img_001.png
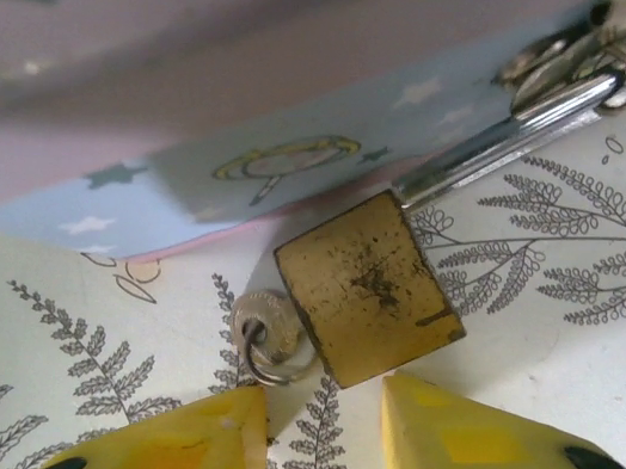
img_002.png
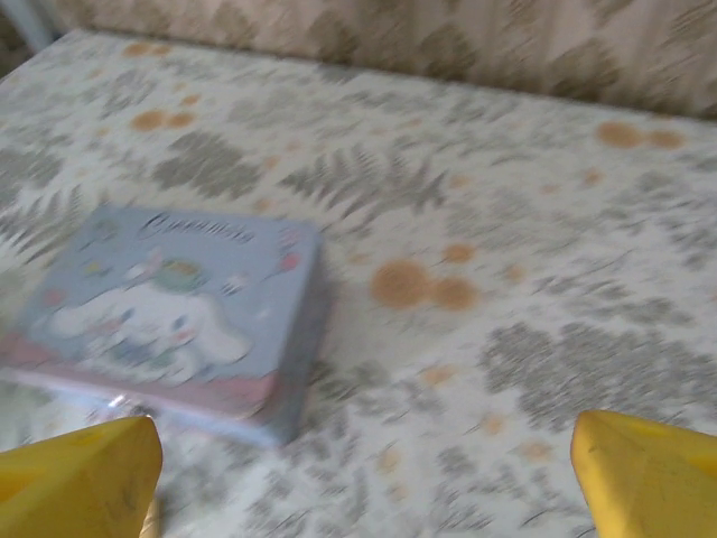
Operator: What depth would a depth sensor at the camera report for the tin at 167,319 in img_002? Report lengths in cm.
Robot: From where the picture was taken, the tin at 167,319 in img_002 is about 25.4 centimeters away.
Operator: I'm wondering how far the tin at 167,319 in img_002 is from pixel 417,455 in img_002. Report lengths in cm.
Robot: The 3D distance between pixel 417,455 in img_002 and the tin at 167,319 in img_002 comes to 17.1 centimeters.
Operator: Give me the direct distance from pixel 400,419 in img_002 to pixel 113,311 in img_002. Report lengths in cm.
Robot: From pixel 400,419 in img_002 to pixel 113,311 in img_002 it is 19.0 centimeters.
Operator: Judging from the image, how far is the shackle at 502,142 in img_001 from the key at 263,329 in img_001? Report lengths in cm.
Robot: The shackle at 502,142 in img_001 and the key at 263,329 in img_001 sit about 6.0 centimeters from each other.
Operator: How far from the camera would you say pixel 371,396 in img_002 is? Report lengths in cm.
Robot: Seen from the camera, pixel 371,396 in img_002 lies at a depth of 29.3 centimeters.
